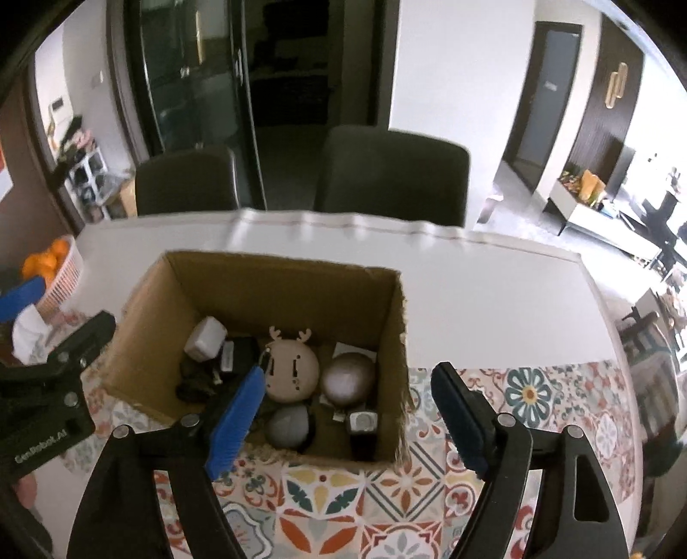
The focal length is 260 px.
Operator: Depth of the spot at [341, 480] from the viewer (millimetres)? Just the number.
Robot: 234
Operator: Work out whether the spot at [500, 187] or the spot at [174, 122] is the more distant one.
Robot: spot at [500, 187]
Operator: Roughly how far is the spot at [303, 114] from the spot at [341, 480] in the actual scene (millimetres)? Just the number.
Robot: 3158
Operator: How far does the spot at [303, 114] lie from the point of view of this shot (millimetres)? Just the number.
Robot: 2426
